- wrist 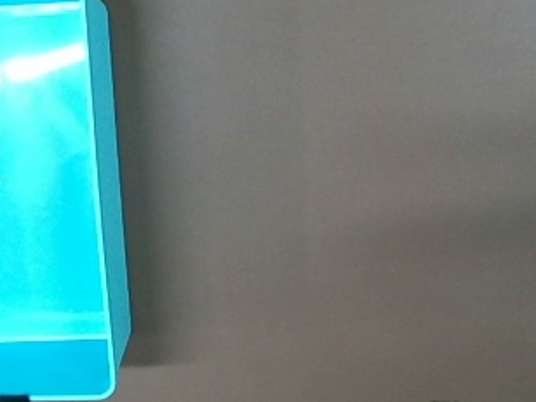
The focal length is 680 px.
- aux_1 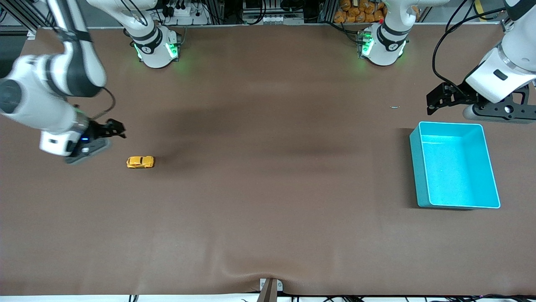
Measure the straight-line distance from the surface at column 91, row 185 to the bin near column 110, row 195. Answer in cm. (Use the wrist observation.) Estimated: 5.8 cm.
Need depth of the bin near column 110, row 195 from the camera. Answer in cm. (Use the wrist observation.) 54.5 cm or so.
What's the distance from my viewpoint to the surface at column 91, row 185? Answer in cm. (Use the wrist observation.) It's about 59.5 cm away.
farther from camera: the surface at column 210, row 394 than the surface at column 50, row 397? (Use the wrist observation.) Yep
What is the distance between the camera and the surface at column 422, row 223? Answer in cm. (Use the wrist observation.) I'd estimate 59.5 cm.
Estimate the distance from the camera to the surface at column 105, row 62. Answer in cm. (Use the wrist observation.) It's roughly 54.6 cm from the lens.
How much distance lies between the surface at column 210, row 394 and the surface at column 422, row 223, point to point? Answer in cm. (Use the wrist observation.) Roughly 24.9 cm.
